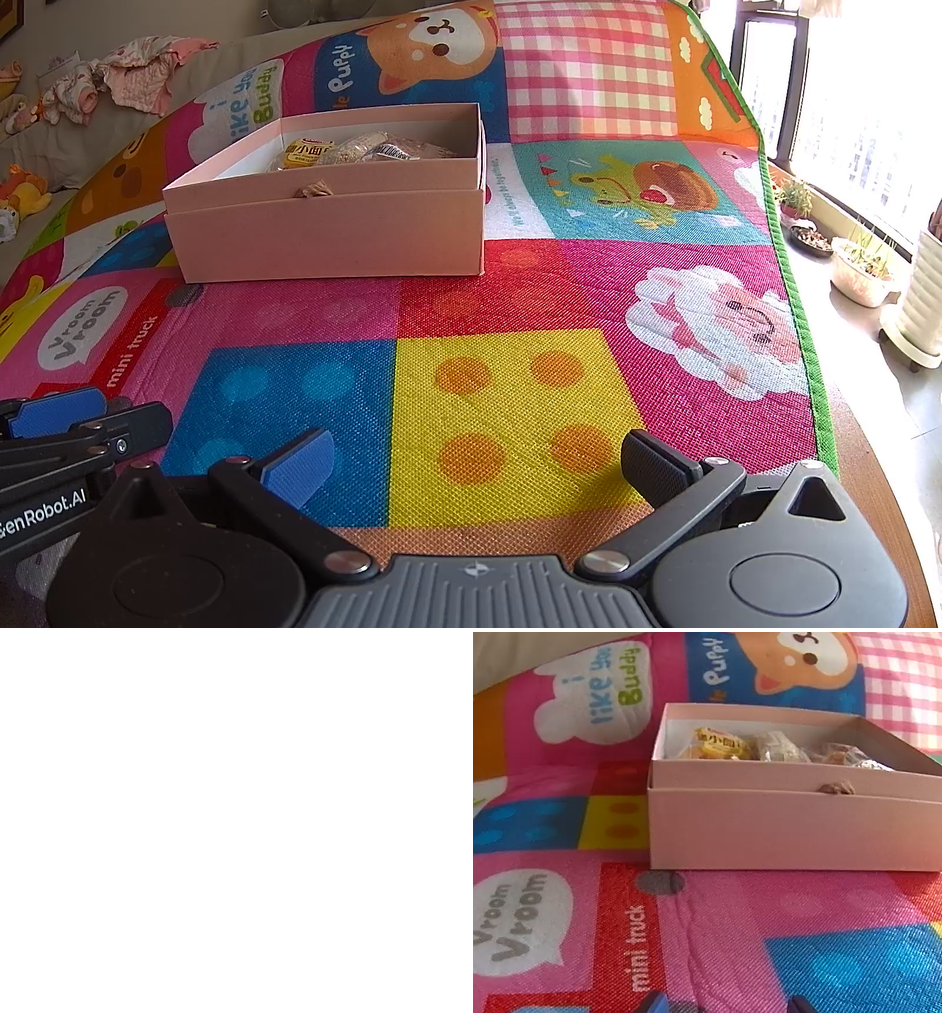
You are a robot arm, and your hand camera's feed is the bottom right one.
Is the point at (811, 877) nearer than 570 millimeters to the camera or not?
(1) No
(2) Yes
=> 2
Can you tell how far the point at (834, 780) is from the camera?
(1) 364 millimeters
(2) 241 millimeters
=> 2
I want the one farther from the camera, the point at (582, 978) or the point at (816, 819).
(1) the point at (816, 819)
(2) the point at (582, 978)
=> 1
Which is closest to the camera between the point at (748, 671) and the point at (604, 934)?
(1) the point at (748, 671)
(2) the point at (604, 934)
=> 2
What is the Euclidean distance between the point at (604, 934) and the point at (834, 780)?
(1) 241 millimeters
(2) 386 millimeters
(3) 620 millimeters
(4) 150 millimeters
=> 4
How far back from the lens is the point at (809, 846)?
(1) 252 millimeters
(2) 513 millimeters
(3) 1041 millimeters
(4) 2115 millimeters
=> 1
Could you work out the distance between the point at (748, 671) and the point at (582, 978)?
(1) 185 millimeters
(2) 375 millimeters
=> 2
